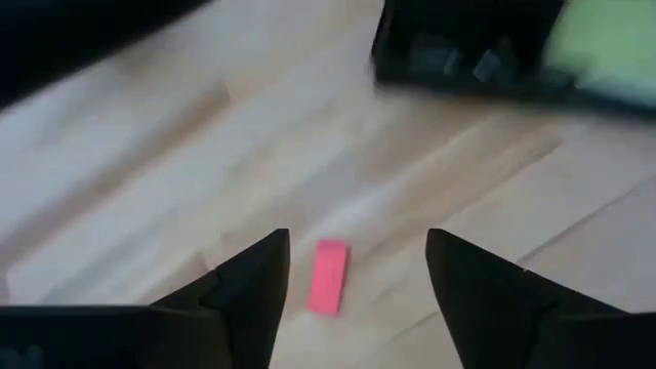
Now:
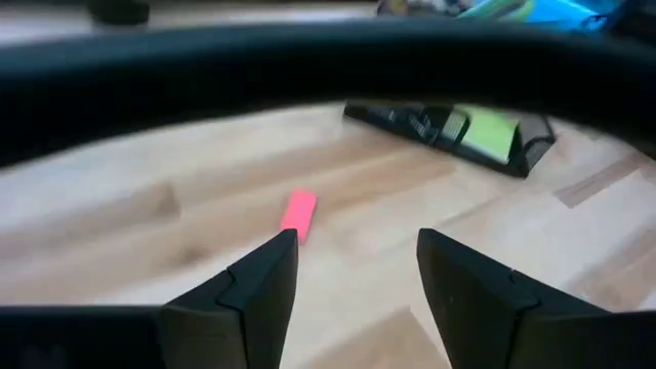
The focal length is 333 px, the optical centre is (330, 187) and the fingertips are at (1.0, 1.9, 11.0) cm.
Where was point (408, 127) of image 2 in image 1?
[479, 81]
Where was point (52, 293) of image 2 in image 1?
out of view
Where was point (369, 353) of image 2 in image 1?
out of view
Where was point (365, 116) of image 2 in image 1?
[407, 76]
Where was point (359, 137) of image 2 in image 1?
[407, 117]
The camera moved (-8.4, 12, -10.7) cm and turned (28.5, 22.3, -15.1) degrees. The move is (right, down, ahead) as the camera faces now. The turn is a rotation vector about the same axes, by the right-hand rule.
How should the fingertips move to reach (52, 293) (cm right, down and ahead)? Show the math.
In image 1: out of view, so can't triangulate
Depth ~ 19.3 cm
Right of the camera ~ -16.3 cm
Down from the camera ~ 6.2 cm
Offset = (right, down, depth) - fingertips = (-16.3, 6.2, 19.3) - (1.0, 1.9, 11.0) = (-17.3, 4.3, 8.3) cm
If I closed now, would that point be between the fingertips? no
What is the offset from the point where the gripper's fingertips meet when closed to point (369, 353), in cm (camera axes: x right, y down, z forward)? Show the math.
In image 1: out of view, so can't triangulate
Depth ~ 20.6 cm
Right of the camera = (x - centre x) * depth / focal length = (369 - 330) * 20.6 / 333 = 2.4 cm
Down from the camera = (y - centre y) * depth / focal length = (353 - 187) * 20.6 / 333 = 10.3 cm
Offset = (right, down, depth) - fingertips = (2.4, 10.3, 20.6) - (1.0, 1.9, 11.0) = (1.4, 8.4, 9.6) cm
If I closed now, would that point be between the fingertips? no
